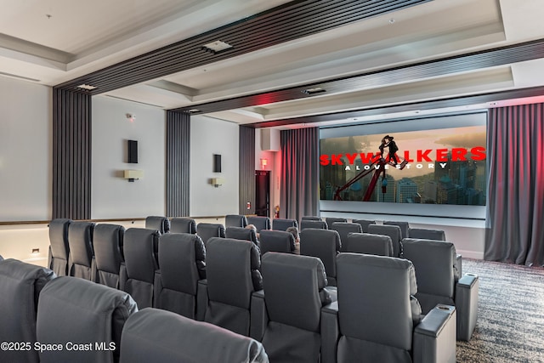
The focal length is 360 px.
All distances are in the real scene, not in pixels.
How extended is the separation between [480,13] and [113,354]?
505cm

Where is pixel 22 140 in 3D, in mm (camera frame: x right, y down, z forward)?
(-4423, -723, 6309)

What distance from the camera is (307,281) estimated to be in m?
2.53

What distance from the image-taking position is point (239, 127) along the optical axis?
1062 cm

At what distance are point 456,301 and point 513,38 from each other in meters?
3.20

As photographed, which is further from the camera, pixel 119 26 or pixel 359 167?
pixel 359 167

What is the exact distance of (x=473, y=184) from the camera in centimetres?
846

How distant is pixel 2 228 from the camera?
5.98m

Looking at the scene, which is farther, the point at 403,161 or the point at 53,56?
the point at 403,161

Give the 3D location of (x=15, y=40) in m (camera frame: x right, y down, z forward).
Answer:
(-3.74, -2.06, 5.19)

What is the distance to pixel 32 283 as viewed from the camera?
5.56 feet

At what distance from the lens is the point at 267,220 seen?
6.72 m

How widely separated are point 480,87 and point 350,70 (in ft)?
9.14

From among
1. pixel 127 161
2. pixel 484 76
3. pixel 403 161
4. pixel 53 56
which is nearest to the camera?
pixel 53 56

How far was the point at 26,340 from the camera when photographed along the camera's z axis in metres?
1.72

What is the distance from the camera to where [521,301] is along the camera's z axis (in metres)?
5.03

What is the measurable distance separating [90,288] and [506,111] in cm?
904

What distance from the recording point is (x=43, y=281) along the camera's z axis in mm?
1726

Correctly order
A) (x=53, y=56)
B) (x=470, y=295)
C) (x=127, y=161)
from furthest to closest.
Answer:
(x=127, y=161)
(x=53, y=56)
(x=470, y=295)

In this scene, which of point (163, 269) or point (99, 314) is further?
point (163, 269)

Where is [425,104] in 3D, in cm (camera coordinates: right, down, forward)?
(333, -168, 771)

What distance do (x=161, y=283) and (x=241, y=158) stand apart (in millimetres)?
7149

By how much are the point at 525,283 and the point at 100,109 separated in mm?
8617
